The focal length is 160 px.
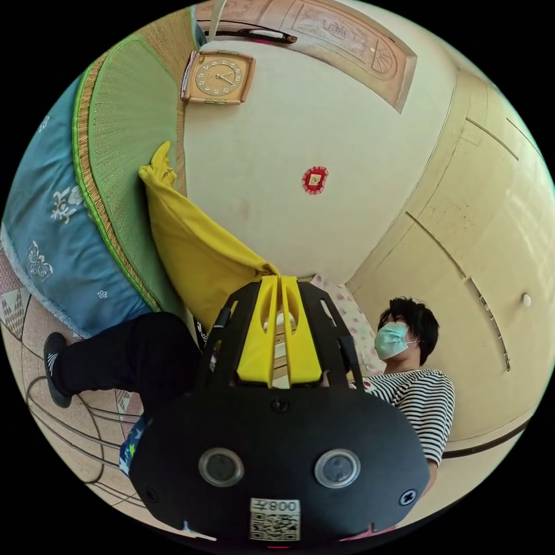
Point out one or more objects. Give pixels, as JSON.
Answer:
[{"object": "yellow short sleeve shirt", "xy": [191, 243]}, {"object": "wall clock", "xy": [218, 77]}, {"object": "blue bed cover", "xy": [46, 231]}, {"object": "green mat", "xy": [124, 133]}]

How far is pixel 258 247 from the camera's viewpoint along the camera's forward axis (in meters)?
1.744

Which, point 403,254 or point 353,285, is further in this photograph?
point 353,285

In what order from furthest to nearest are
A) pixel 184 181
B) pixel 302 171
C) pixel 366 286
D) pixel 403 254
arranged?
1. pixel 366 286
2. pixel 403 254
3. pixel 302 171
4. pixel 184 181

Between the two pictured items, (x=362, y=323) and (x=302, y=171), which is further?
(x=362, y=323)

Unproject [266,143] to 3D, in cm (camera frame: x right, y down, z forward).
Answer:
(-10.0, -99.8, 91.1)

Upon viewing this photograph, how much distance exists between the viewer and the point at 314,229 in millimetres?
1767

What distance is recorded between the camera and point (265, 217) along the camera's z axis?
145.4cm

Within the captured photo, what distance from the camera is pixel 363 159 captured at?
1.173 m

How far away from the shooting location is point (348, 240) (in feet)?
6.990

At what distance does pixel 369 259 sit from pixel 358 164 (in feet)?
6.009

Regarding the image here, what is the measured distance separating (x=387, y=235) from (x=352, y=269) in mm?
895

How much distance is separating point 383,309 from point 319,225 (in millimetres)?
1891

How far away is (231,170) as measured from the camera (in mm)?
1006

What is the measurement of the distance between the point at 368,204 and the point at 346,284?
1.937 m

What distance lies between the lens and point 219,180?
104.0 cm

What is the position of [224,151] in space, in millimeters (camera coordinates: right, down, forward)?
(-391, -911, 872)

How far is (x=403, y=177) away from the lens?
4.717ft
